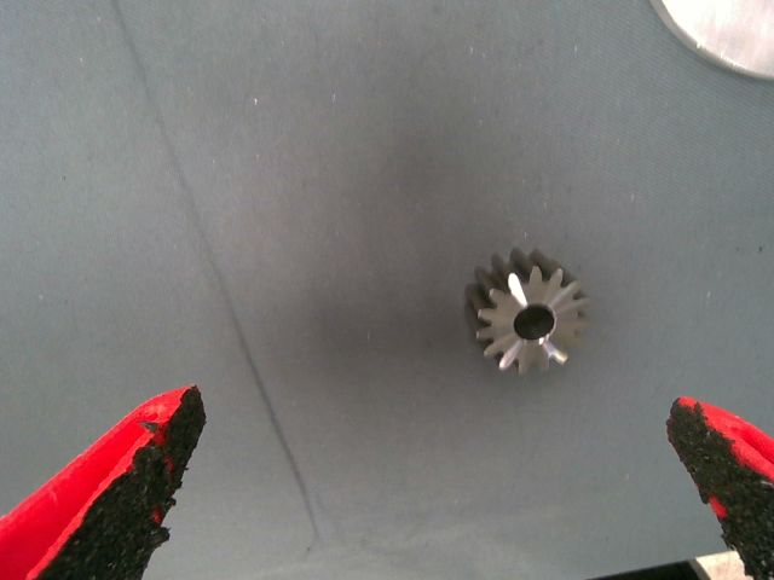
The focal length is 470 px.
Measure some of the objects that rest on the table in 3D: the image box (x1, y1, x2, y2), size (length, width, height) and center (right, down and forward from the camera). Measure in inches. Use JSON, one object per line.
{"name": "metal pinion gear", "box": [467, 250, 588, 375], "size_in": [1.5, 1.5, 1.1], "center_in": [2.1, 0.3, 7.2]}

